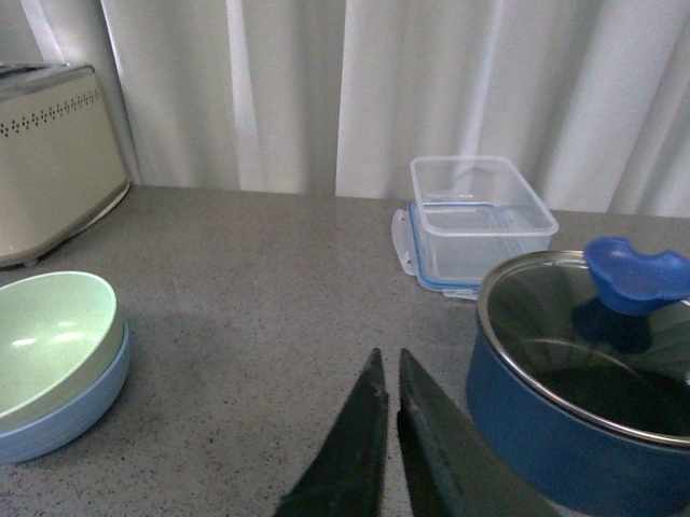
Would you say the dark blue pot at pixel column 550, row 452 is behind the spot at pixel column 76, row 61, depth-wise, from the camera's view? No.
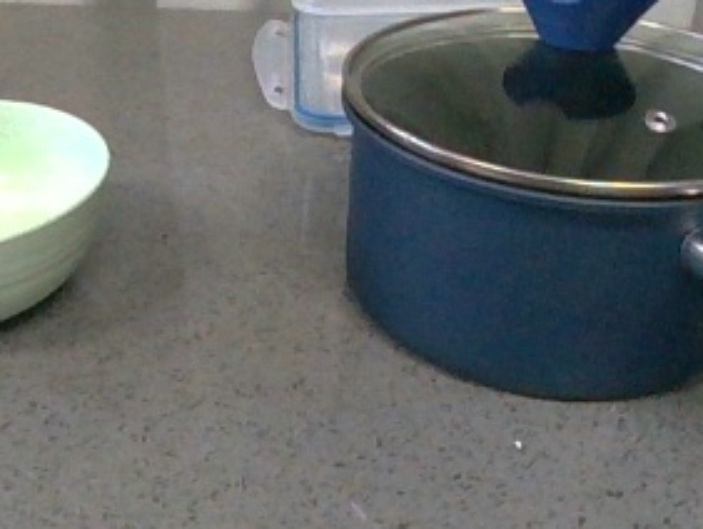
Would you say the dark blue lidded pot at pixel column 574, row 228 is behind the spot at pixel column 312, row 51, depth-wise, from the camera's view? No.
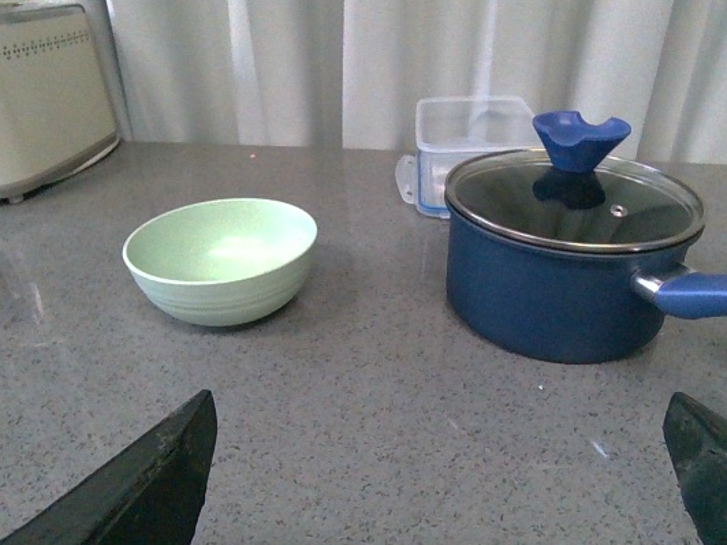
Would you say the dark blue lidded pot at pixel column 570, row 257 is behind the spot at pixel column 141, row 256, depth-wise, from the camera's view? No.
